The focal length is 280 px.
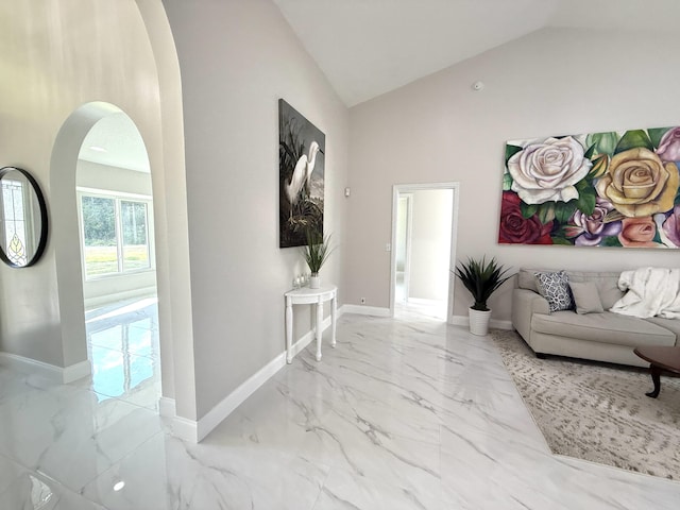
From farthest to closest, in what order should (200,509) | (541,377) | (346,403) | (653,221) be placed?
(653,221) > (541,377) > (346,403) > (200,509)

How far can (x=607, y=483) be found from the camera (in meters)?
1.40

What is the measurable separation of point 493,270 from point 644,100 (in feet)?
7.88

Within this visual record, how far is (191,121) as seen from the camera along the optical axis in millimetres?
1532

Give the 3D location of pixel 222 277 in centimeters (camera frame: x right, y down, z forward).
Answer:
(-77, 15, 182)

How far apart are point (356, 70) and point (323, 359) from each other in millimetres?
3295

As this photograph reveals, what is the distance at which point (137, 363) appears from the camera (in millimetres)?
2619

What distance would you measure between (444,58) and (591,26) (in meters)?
1.53

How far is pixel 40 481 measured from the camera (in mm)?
1382

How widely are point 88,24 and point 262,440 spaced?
2.85m

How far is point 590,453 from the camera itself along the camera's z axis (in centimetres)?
160

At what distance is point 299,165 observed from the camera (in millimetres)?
2695

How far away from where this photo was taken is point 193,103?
154cm

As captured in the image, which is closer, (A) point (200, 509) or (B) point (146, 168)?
(A) point (200, 509)

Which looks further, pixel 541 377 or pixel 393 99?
pixel 393 99

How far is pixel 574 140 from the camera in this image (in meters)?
3.23

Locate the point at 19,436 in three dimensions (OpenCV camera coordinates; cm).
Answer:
(-196, 111, 169)

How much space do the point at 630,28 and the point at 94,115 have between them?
5.20m

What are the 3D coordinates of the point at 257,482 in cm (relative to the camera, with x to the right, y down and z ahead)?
(-41, 114, 139)

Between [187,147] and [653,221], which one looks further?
[653,221]

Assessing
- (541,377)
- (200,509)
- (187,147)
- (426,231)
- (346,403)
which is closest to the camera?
(200,509)

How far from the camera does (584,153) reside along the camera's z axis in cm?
321

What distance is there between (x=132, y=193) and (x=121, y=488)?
220 inches
